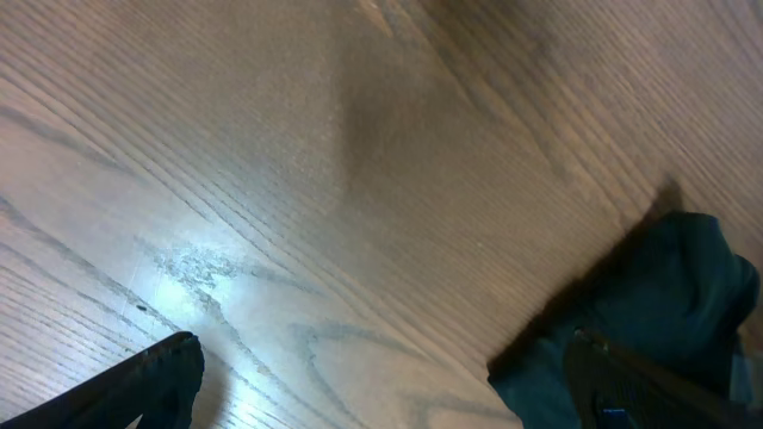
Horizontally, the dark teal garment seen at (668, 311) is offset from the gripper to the right.
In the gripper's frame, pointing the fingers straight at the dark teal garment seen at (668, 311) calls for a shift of 9 in right and 5 in down.
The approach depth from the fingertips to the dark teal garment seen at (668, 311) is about 7 in.
